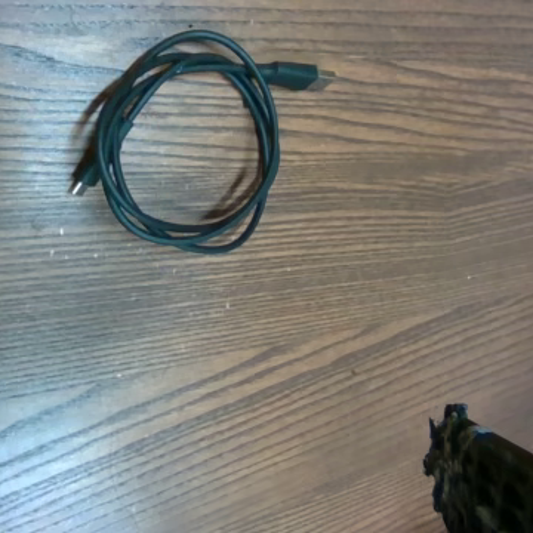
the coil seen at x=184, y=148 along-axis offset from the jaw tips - 0.168m.
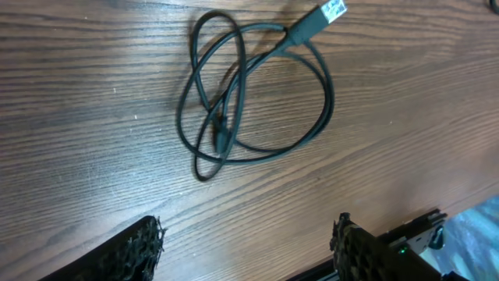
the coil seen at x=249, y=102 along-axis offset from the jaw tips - 0.136m.
